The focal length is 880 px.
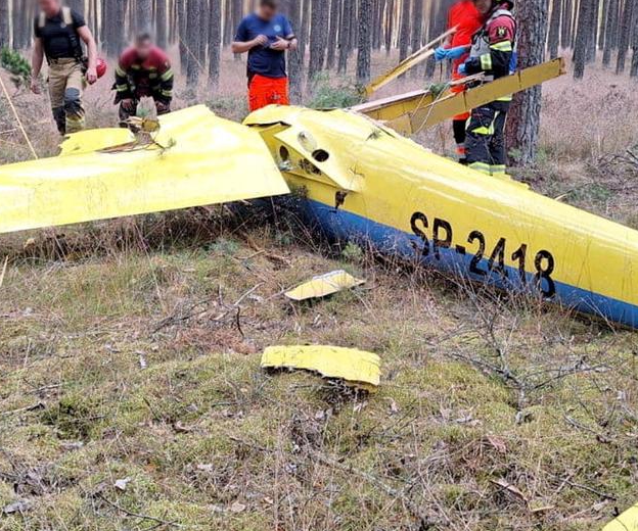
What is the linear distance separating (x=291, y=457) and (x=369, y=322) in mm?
1813

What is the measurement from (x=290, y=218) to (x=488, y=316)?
2447 mm

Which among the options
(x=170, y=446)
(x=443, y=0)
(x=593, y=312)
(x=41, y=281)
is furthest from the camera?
(x=443, y=0)

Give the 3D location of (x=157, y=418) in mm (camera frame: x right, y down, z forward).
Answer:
(-796, 760, 4400)

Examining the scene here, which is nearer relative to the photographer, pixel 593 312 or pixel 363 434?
pixel 363 434

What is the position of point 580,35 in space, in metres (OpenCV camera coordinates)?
(7.53, -6.65, 25.20)

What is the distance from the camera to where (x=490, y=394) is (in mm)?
4523

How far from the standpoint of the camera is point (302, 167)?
7.38 meters

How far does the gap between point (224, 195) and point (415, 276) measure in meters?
1.80

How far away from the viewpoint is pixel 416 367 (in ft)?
15.9

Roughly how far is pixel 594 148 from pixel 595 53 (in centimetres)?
3827

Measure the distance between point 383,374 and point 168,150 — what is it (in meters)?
3.72

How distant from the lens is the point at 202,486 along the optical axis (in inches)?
150

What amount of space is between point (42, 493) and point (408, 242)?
11.4ft

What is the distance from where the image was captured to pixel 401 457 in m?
3.92

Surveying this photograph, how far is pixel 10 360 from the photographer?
5234 millimetres

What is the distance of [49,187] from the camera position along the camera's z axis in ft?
22.8

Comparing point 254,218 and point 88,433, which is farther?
point 254,218

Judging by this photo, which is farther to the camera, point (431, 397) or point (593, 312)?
point (593, 312)

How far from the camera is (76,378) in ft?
16.0

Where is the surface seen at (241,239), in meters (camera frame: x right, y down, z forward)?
(-0.66, -0.22, 7.61)

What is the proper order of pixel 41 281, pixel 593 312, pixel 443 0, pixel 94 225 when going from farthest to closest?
pixel 443 0
pixel 94 225
pixel 41 281
pixel 593 312

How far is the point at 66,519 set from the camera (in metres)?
3.49
